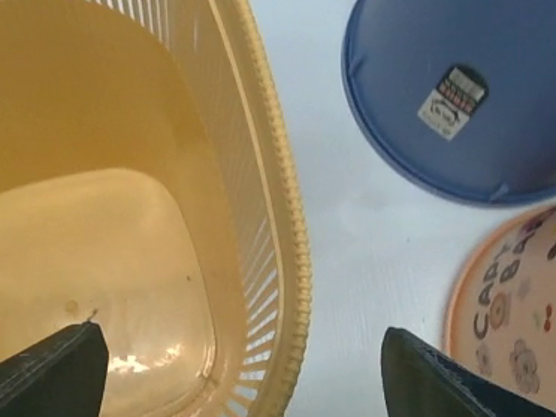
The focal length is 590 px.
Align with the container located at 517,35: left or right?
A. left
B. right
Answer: B.
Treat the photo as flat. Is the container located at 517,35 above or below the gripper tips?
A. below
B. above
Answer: B.
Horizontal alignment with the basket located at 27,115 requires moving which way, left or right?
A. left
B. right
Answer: A.
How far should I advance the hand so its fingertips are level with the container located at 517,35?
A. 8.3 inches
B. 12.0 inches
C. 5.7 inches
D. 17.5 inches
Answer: A.
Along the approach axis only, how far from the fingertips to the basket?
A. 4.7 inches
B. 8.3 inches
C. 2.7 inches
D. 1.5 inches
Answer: B.
